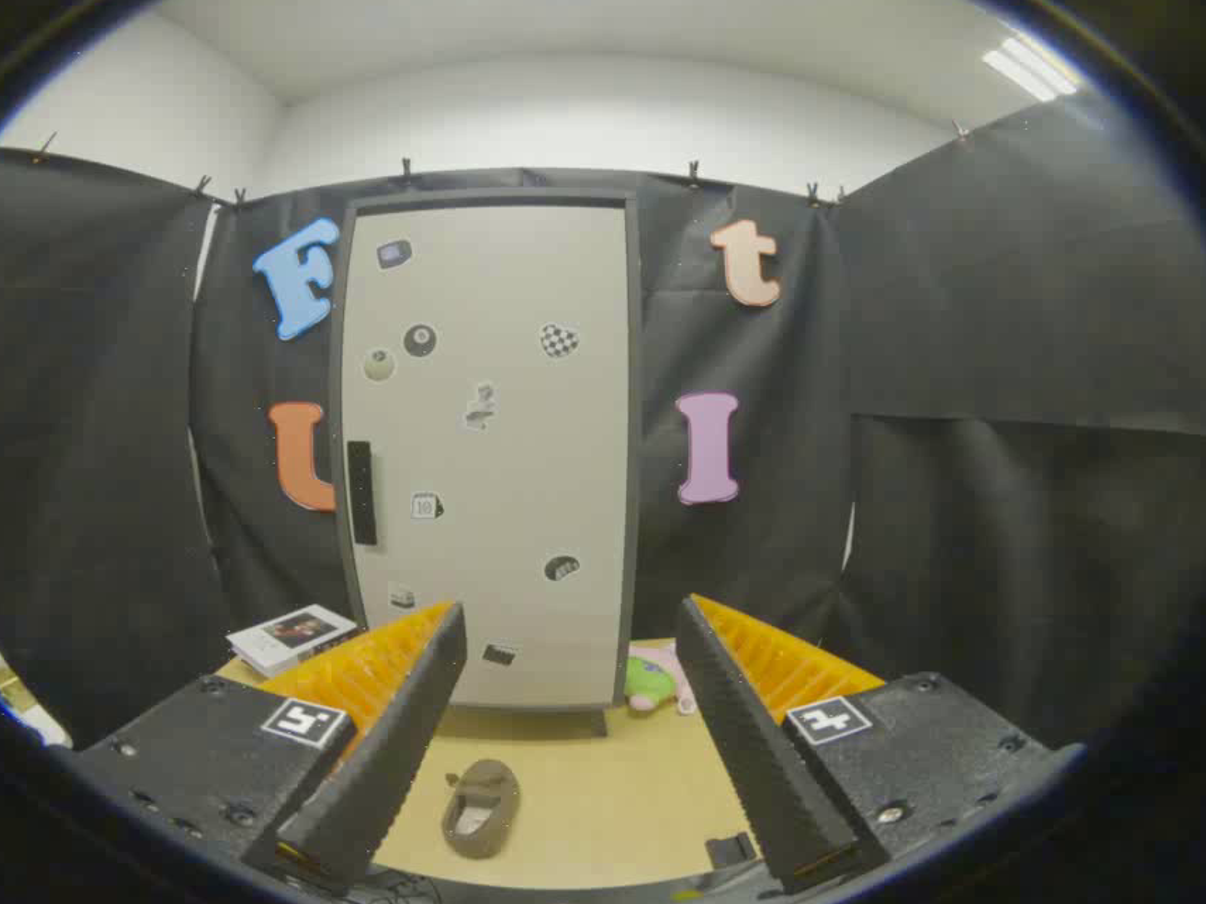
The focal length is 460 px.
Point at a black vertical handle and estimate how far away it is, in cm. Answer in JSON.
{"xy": [361, 492], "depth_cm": 55.1}
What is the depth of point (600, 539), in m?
0.576
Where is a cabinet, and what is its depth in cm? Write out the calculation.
Position in the image: (487, 459)
Endpoints: (342, 456), (631, 456)
Size in the image = 631 - 342 = 289 px
Physical size ≈ 36.8 cm
Distance from the camera = focal length × physical size / size in the image = 460 × 36.8 / 289 = 58.6 cm
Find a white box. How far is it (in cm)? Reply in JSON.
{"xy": [292, 638], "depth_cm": 72.3}
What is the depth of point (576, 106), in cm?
117.7
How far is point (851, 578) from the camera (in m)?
1.149
